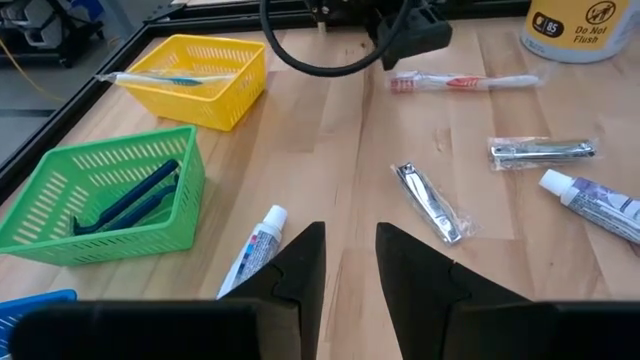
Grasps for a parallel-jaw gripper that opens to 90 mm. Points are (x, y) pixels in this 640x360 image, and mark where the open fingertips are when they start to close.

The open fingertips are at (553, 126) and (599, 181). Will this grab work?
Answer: Yes

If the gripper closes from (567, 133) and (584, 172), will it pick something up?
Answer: Yes

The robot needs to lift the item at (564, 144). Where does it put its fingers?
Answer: [[554, 130], [576, 174]]

